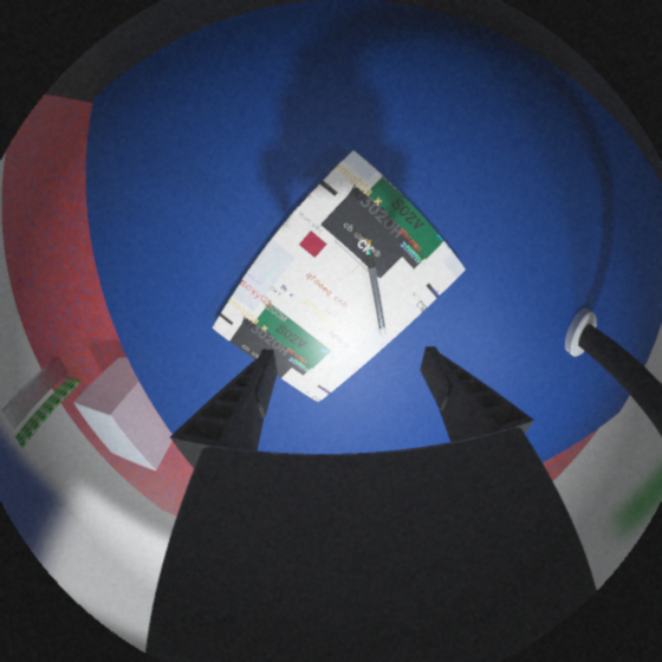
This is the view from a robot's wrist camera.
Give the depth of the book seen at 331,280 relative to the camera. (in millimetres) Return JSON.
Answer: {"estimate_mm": 217}
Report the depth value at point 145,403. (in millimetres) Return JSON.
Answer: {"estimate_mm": 913}
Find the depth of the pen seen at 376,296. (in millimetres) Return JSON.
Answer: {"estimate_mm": 215}
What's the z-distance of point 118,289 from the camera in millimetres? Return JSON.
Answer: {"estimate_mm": 233}
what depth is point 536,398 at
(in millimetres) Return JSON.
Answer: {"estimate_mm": 321}
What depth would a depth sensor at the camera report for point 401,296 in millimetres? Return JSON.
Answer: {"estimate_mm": 222}
